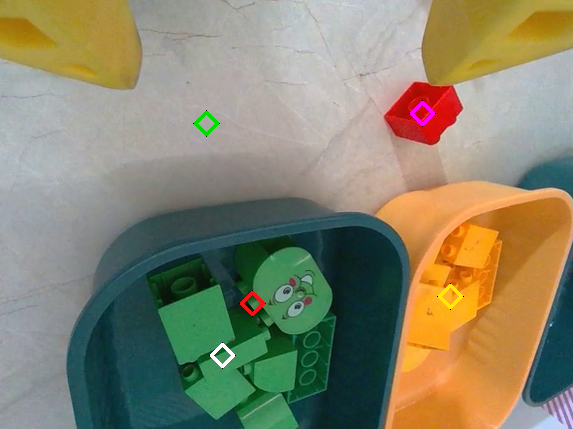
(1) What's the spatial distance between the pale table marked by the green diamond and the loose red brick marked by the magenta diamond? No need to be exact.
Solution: 0.12 meters
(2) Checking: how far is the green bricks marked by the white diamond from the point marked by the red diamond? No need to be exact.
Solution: 0.03 meters
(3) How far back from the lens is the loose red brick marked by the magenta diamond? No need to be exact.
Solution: 0.22 meters
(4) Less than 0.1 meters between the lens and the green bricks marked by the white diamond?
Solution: no
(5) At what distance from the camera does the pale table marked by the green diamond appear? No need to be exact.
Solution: 0.19 meters
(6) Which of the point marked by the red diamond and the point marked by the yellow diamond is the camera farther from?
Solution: the point marked by the yellow diamond
